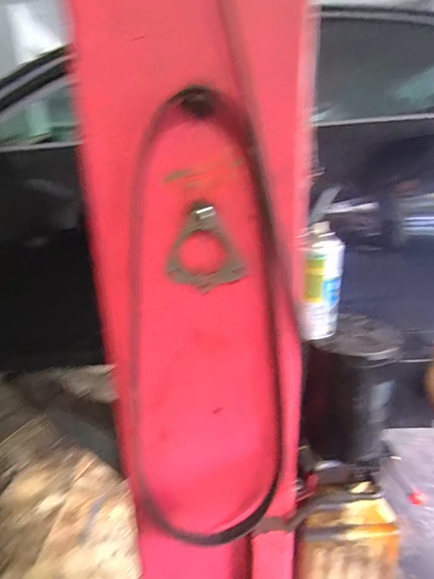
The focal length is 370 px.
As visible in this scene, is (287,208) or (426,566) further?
(426,566)

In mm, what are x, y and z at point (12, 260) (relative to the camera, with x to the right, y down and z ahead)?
(-998, -143, 1803)

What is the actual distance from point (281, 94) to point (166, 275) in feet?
0.88

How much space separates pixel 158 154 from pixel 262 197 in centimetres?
14.2

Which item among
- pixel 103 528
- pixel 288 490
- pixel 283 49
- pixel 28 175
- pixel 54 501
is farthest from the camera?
pixel 54 501

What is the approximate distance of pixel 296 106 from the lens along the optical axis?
1.493 ft

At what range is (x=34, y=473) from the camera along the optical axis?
2.11 meters

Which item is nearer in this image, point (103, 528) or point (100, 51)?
point (100, 51)

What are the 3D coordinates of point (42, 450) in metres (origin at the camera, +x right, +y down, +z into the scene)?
(-1.163, 1.075, 2.469)

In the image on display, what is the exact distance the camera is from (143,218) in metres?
0.48

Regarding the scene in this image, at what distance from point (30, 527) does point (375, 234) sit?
7.694 ft

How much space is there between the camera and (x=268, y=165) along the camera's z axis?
0.47 m

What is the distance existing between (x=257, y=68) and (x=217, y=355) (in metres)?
0.38

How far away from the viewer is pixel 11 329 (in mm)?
1911

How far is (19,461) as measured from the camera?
7.848 feet

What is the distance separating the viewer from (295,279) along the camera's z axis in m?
0.53

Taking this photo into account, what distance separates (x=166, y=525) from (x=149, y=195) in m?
0.53

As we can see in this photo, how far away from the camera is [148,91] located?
0.43 metres

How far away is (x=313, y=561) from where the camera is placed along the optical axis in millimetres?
701

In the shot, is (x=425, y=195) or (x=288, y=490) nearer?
(x=288, y=490)

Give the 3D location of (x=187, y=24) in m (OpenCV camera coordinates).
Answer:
(-0.033, -0.292, 0.409)

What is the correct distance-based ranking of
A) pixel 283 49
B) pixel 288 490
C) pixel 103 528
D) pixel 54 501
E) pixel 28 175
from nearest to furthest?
pixel 283 49 < pixel 288 490 < pixel 28 175 < pixel 103 528 < pixel 54 501

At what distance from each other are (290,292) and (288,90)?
0.835 feet
